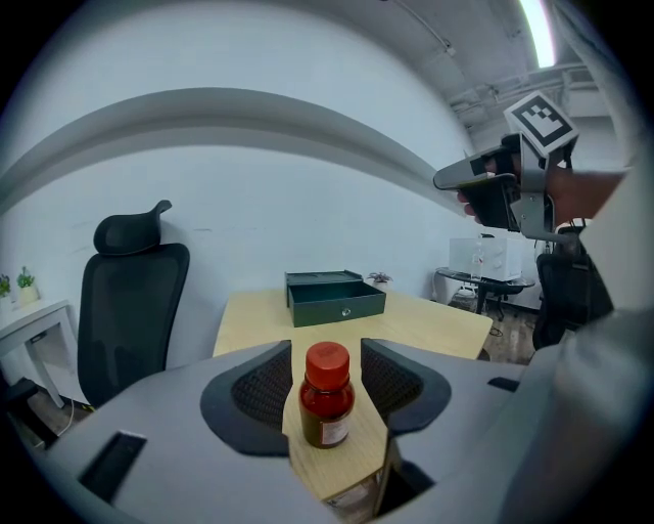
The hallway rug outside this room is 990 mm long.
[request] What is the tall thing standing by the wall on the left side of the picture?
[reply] A black office chair with a headrest
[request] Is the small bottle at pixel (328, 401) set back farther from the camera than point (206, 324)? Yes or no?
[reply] No
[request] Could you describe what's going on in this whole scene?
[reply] This is a wide-angle view of an office-like room with white walls and a light wooden table. A red-capped bottle sits between the dark gripper fingers, with a green box further back on the table. Black chairs stand on both sides, and at the upper right a hand holds a device with a black-and-white square marker.
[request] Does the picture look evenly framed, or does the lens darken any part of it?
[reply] Dark, rounded corners from a fisheye lens
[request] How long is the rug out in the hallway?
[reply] The hallway rug is 990 mm long.
